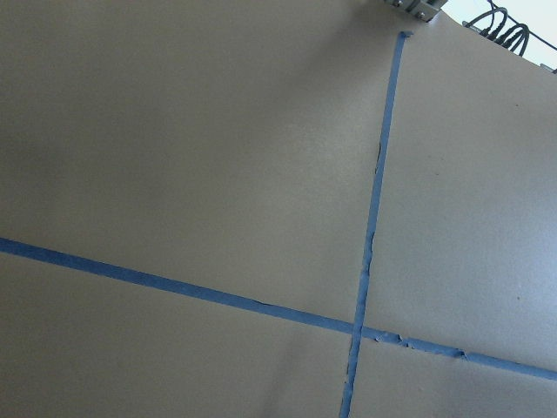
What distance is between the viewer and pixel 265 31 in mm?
412

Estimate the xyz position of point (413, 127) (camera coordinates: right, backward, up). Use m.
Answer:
(0.152, -0.458, 0.095)

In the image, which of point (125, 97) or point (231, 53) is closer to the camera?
point (125, 97)

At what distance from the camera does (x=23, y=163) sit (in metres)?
0.31

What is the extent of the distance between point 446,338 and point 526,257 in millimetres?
158

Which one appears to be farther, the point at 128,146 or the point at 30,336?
the point at 128,146

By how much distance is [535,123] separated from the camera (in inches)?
21.06

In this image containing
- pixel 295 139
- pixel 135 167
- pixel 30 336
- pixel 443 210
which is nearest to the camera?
pixel 30 336

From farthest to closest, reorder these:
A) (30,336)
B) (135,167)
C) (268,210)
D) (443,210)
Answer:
(443,210) > (268,210) > (135,167) > (30,336)

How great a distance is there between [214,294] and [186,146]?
0.13m

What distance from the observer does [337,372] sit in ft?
1.21

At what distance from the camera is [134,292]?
12.66 inches

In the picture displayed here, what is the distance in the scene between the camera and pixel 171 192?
0.35m

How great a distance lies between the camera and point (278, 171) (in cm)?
38.7

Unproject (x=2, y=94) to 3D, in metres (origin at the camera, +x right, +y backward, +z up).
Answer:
(-0.217, -0.315, 0.091)

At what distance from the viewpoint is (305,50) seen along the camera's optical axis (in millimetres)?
426

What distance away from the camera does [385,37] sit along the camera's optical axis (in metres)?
0.47

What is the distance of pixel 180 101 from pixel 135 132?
0.167ft

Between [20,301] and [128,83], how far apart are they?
0.641 ft

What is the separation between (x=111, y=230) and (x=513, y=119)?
0.49 metres

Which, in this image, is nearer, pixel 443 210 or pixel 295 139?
pixel 295 139

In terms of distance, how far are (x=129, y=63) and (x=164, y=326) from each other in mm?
229

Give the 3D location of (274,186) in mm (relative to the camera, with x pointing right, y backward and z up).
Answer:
(-4, -382, 23)
